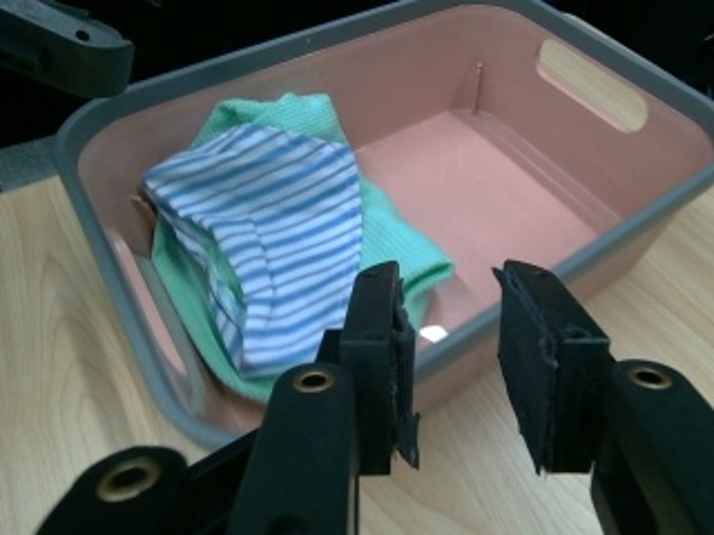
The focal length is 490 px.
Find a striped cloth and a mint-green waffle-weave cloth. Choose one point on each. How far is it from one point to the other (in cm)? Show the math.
Striped cloth: pixel (255, 195), depth ~ 25.5 cm
Mint-green waffle-weave cloth: pixel (300, 114), depth ~ 26.0 cm
Gap across the image ~ 4.9 cm
Depth gap = 26.0 - 25.5 = 0.5 cm
Distance = sqrt(gap across the image**2 + depth gap**2) = sqrt(4.9**2 + 0.5**2) = 4.9 cm
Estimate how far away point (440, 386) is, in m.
0.206
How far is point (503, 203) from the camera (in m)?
0.309
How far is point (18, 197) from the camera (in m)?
0.308
